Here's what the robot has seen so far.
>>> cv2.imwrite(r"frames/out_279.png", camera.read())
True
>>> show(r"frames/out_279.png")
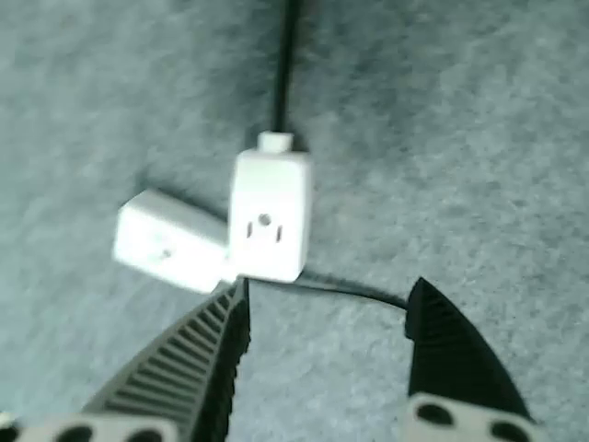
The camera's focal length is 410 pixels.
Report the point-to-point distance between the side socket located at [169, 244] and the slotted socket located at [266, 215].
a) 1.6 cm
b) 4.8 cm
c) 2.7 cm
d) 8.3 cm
b) 4.8 cm
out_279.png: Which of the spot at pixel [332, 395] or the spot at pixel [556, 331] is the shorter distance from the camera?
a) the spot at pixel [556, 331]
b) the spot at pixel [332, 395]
a) the spot at pixel [556, 331]
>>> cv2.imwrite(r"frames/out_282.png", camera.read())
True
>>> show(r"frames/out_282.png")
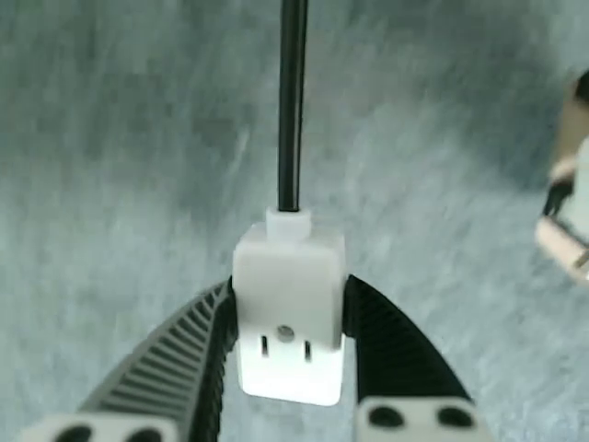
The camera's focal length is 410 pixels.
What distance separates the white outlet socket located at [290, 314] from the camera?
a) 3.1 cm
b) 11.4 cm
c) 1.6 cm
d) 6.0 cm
b) 11.4 cm
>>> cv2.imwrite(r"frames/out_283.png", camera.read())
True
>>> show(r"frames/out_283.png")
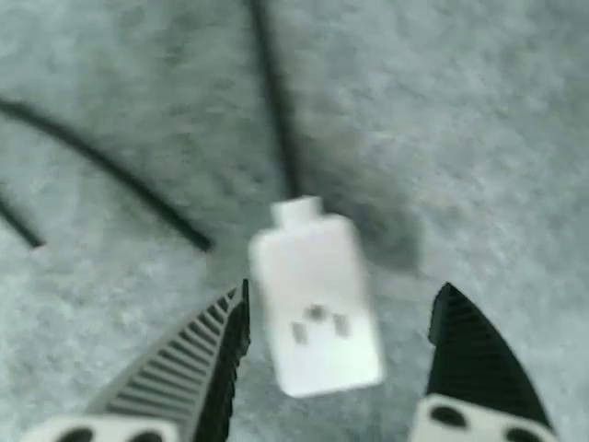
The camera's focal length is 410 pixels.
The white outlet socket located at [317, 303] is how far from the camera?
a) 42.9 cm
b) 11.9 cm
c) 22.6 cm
b) 11.9 cm
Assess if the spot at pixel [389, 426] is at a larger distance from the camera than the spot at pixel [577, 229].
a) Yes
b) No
a) Yes
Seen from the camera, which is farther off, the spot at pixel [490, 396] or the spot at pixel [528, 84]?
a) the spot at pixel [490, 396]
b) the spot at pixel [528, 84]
b) the spot at pixel [528, 84]
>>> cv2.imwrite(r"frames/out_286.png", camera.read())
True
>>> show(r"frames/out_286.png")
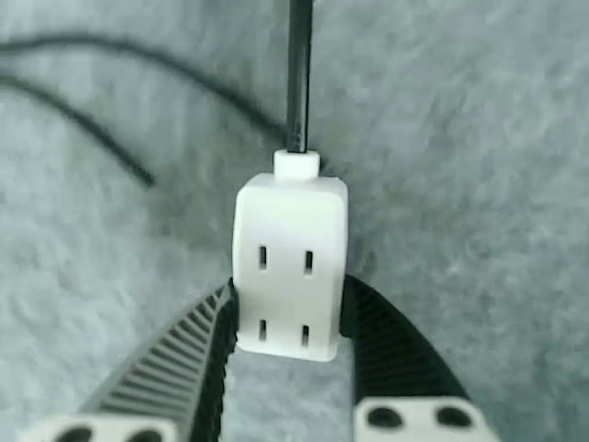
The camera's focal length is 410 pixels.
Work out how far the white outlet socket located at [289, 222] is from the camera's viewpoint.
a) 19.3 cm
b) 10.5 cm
b) 10.5 cm
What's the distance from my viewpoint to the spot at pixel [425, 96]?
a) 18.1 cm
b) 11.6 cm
b) 11.6 cm
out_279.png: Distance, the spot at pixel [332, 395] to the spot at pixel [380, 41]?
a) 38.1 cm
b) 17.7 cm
b) 17.7 cm
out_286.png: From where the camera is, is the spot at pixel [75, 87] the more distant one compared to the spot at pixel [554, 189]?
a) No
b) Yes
b) Yes
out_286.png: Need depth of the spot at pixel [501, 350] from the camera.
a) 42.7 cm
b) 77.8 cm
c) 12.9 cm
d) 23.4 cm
c) 12.9 cm
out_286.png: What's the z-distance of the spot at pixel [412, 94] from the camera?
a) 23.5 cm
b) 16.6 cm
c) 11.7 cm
c) 11.7 cm
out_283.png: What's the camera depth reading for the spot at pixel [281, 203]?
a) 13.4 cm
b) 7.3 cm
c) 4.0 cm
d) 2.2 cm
a) 13.4 cm
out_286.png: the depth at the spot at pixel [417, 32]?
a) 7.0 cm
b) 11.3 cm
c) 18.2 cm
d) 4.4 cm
b) 11.3 cm
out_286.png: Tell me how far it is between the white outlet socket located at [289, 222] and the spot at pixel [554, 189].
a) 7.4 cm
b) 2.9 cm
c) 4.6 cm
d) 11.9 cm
a) 7.4 cm
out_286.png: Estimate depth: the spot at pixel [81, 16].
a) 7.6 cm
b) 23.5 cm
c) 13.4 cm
c) 13.4 cm
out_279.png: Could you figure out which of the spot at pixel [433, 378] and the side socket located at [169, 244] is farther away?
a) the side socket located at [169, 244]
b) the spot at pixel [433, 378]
a) the side socket located at [169, 244]
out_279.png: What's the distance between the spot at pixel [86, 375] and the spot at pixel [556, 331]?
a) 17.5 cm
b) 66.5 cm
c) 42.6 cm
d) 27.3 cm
d) 27.3 cm
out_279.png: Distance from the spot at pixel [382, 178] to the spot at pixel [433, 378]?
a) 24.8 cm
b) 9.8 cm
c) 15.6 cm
b) 9.8 cm
